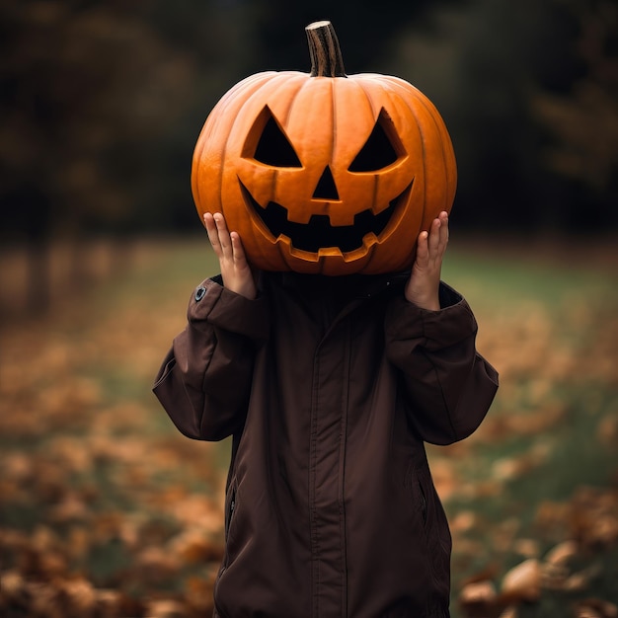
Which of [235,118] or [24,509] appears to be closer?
[235,118]

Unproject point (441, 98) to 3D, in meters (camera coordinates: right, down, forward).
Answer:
(4.20, -6.66, 25.00)

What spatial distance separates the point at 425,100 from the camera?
255 cm

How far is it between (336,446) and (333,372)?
8.6 inches

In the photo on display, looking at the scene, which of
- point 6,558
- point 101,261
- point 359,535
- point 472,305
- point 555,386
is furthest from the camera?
point 101,261

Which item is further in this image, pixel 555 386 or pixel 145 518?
pixel 555 386

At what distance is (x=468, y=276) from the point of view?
739 inches

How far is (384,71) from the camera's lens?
1198 inches

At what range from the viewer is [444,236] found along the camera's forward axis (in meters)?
2.44

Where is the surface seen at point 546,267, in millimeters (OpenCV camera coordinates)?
(6253, -1105, 20828)

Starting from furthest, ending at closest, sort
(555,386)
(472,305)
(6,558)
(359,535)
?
(472,305)
(555,386)
(6,558)
(359,535)

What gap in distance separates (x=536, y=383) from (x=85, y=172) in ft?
28.1

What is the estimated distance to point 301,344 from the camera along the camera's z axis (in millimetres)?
2428

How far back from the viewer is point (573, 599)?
3.40 metres

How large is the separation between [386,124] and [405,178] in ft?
0.61

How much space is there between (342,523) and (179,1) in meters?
44.7

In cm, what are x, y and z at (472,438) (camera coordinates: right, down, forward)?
(128, 102, 620)

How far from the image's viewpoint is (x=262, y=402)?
236 cm

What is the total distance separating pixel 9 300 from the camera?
15.2m

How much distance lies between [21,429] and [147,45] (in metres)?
12.1

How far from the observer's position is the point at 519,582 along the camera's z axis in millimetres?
3342

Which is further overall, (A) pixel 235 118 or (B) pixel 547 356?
(B) pixel 547 356

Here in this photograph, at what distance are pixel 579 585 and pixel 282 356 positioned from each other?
1.94m
